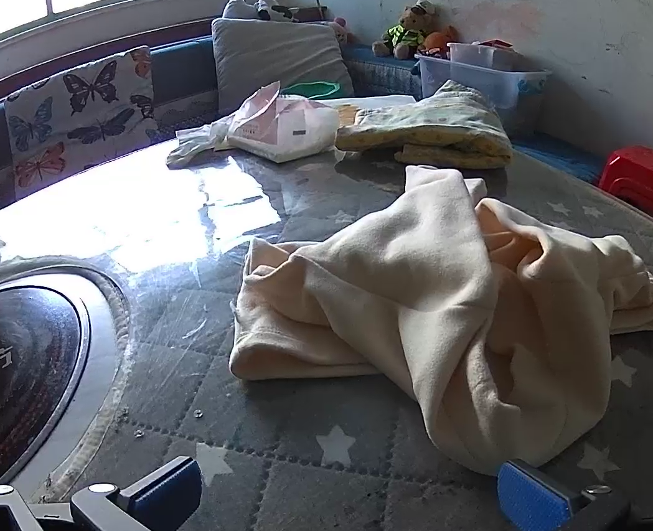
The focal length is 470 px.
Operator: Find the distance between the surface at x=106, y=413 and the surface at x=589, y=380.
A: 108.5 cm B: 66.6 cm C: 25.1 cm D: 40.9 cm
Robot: C
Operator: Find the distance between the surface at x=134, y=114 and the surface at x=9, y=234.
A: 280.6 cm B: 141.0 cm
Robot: B
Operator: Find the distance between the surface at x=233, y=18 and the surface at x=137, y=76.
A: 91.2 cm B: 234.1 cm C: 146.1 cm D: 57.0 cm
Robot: D
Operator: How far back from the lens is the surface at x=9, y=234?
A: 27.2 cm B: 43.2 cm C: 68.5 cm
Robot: B
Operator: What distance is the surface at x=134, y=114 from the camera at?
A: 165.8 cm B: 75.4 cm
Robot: A
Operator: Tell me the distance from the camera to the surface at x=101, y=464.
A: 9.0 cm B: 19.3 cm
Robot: B
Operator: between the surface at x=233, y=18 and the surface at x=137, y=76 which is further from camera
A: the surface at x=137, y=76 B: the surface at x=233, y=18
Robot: B
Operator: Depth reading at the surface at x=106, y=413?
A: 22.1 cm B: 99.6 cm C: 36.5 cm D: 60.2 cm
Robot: A
